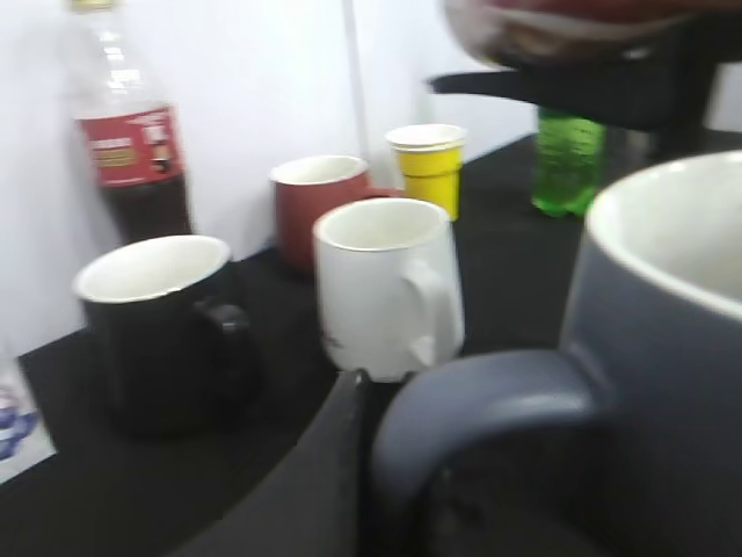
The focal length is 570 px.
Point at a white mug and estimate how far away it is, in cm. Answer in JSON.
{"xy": [390, 284], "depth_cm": 31.2}
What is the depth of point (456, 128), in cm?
56.6
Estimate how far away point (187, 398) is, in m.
0.30
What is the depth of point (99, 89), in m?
0.37
